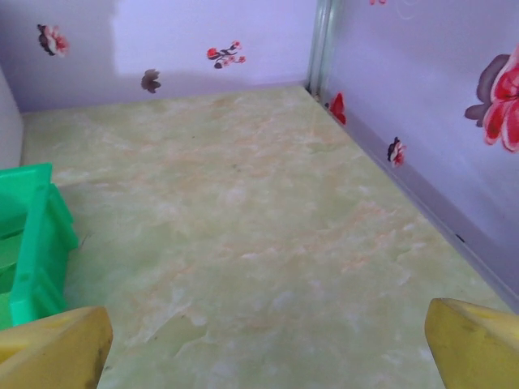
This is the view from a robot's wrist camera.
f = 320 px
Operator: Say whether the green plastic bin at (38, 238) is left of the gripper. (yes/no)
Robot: yes
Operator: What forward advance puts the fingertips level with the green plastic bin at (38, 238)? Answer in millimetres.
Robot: 118 millimetres
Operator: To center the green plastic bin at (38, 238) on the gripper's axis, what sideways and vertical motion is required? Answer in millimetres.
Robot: left 159 millimetres / down 48 millimetres
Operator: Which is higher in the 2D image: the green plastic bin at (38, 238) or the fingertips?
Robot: the green plastic bin at (38, 238)
